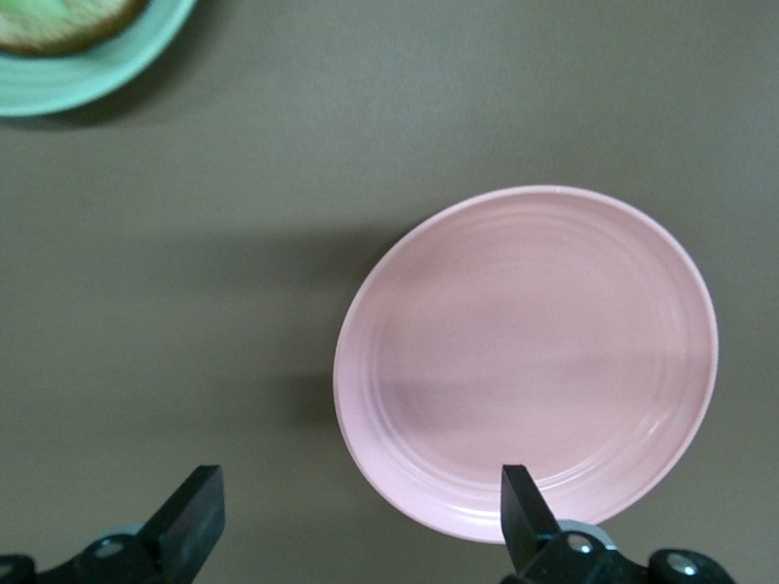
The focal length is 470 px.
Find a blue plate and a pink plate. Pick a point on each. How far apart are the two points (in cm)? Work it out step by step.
Blue plate: pixel (39, 85), depth ≈ 20.7 cm
Pink plate: pixel (533, 331), depth ≈ 25.9 cm
Difference across the image ≈ 26.0 cm
Depth difference = 25.9 − 20.7 = 5.2 cm
Distance = √(difference across the image² + depth difference²) = √(26.0² + 5.2²) = 26.5 cm
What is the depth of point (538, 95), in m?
0.229
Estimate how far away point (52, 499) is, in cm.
27.6
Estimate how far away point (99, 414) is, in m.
0.263
